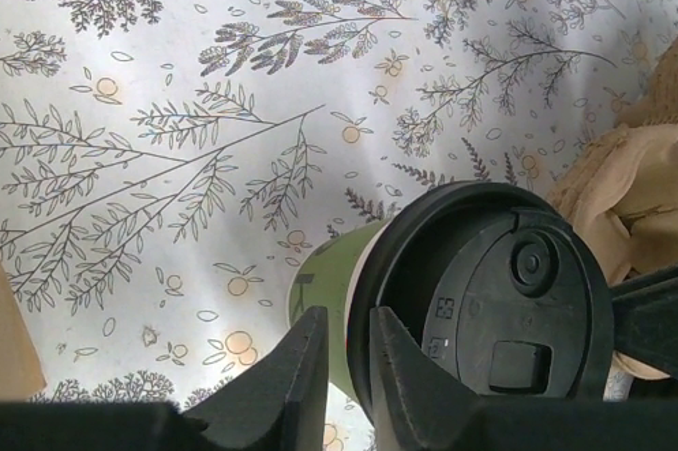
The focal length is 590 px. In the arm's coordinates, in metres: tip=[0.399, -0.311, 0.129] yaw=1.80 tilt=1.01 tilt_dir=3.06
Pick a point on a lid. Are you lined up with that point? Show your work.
Lid: at (487, 299)
Going straight down, the gripper lands at: (237, 294)
Gap right in the picture ~ 0.037 m
Gap up in the picture ~ 0.003 m
Picture right, in the arm's axes = (cos(yaw), sin(yaw)) = (cos(1.80), sin(1.80)) = (-0.227, 0.974)
Picture up, in the arm's axes = (-sin(yaw), cos(yaw)) = (-0.974, -0.227)
Move = gap right * picture right + gap up * picture up = 0.037 * (-0.227, 0.974) + 0.003 * (-0.974, -0.227) = (-0.011, 0.035) m
Target = tip + move = (0.399, -0.311) + (-0.011, 0.035) = (0.388, -0.276) m
Distance to move = sqrt((-0.011)**2 + 0.035**2) = 0.037 m
Lined up (within 0.02 m)? 0.037 >= 0.02, so no
